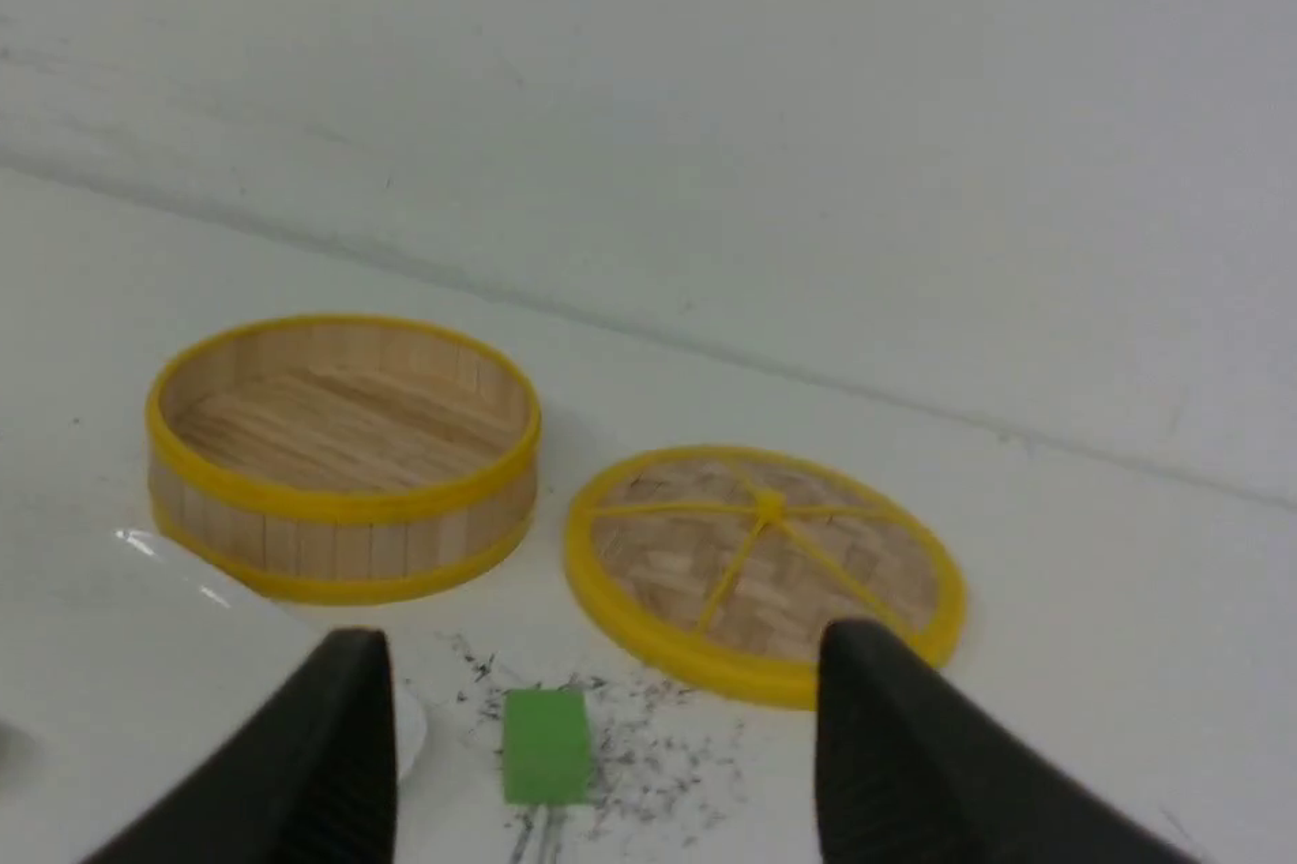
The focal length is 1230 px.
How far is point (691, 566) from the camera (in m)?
0.661
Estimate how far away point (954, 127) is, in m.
0.787
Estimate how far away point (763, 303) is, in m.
0.898
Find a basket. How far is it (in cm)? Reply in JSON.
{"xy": [341, 425], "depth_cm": 73.3}
